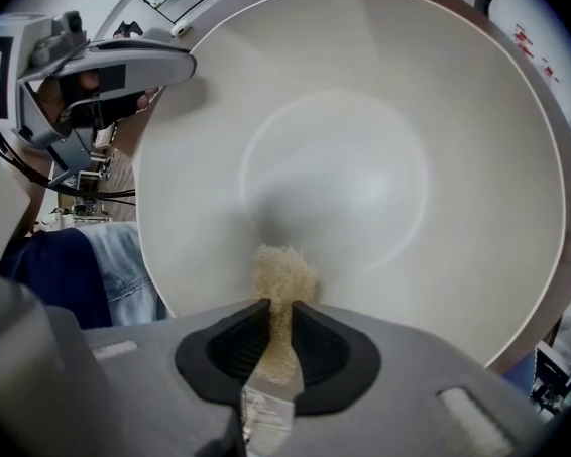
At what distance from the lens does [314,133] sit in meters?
0.13

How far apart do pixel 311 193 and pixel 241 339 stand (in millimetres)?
129

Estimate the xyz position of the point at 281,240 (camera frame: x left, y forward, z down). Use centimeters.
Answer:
(0.4, 15.5, 1.2)

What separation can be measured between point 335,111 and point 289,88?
5.5 centimetres

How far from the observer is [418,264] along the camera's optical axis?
12.8 centimetres

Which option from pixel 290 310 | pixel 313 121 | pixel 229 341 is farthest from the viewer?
pixel 313 121

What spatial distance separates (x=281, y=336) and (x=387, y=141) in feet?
0.64

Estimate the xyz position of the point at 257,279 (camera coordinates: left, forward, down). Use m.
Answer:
(0.021, 0.115, 0.040)

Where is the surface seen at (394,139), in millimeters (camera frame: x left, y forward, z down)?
(-104, 116, -83)

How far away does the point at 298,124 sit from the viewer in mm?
137

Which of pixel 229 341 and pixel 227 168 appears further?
pixel 227 168

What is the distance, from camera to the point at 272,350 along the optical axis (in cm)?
10.8

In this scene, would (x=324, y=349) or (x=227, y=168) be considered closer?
(x=324, y=349)

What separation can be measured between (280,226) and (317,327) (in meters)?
0.10

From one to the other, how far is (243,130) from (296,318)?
183 mm

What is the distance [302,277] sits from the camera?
0.12m

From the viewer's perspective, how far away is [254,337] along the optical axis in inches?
3.45

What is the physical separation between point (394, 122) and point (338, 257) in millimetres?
144

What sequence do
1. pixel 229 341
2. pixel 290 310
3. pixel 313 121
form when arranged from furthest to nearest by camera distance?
pixel 313 121
pixel 290 310
pixel 229 341

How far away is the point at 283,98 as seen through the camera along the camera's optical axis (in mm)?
131

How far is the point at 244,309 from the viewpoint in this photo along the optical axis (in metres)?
0.09

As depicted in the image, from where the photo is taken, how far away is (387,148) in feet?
0.39

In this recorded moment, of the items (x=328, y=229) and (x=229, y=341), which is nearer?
(x=229, y=341)
